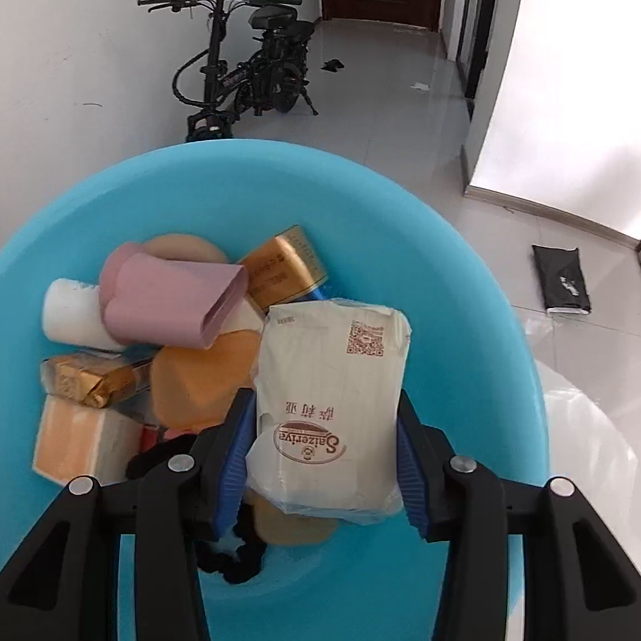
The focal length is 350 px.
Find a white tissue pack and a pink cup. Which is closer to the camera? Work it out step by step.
White tissue pack: at (330, 410), depth ~ 10.8 cm
Pink cup: at (171, 302), depth ~ 15.5 cm
Depths: 10.8 < 15.5
Answer: white tissue pack
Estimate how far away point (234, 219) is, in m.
0.194
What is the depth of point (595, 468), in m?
0.182
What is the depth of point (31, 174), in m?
0.679
